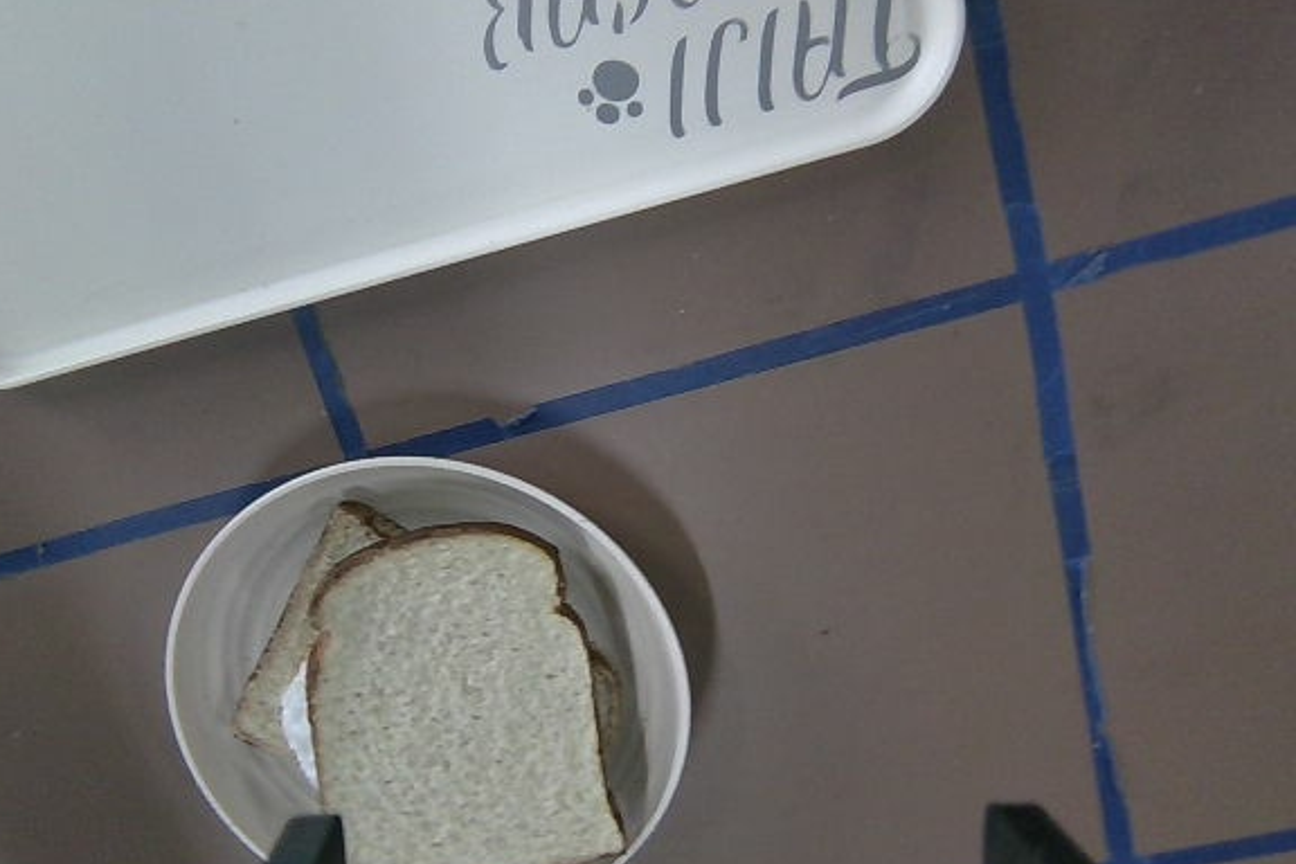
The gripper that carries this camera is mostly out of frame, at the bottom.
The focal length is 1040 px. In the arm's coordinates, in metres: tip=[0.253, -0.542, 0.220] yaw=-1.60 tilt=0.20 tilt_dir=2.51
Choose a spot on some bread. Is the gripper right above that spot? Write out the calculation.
Bread: at (453, 750)
Going straight down, the gripper lands at: (686, 459)
Gap right in the picture ≈ -0.081 m
Gap up in the picture ≈ -0.098 m
Picture right, in the arm's axes = (cos(yaw), sin(yaw)) = (cos(-1.60), sin(-1.60)) = (-0.029, -1.000)
Picture up, in the arm's axes = (-sin(yaw), cos(yaw)) = (1.000, -0.029)
Move = gap right * picture right + gap up * picture up = -0.081 * (-0.029, -1.000) + (-0.098) * (1.000, -0.029) = (-0.096, 0.084) m
New position = tip + move = (0.253, -0.542) + (-0.096, 0.084) = (0.157, -0.458) m
Distance to move = sqrt((-0.096)^2 + 0.084^2) = 0.128 m
Lined up (within 0.02 m)? 0.128 >= 0.02, so no
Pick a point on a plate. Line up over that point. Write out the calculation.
Plate: at (655, 660)
Going straight down, the gripper lands at: (686, 459)
Gap right in the picture ≈ -0.010 m
Gap up in the picture ≈ -0.073 m
Picture right, in the arm's axes = (cos(yaw), sin(yaw)) = (cos(-1.60), sin(-1.60)) = (-0.029, -1.000)
Picture up, in the arm's axes = (-sin(yaw), cos(yaw)) = (1.000, -0.029)
Move = gap right * picture right + gap up * picture up = -0.010 * (-0.029, -1.000) + (-0.073) * (1.000, -0.029) = (-0.073, 0.012) m
New position = tip + move = (0.253, -0.542) + (-0.073, 0.012) = (0.180, -0.530) m
Distance to move = sqrt((-0.073)^2 + 0.012^2) = 0.074 m
Lined up before the move (within 0.02 m)? 0.074 >= 0.02, so no
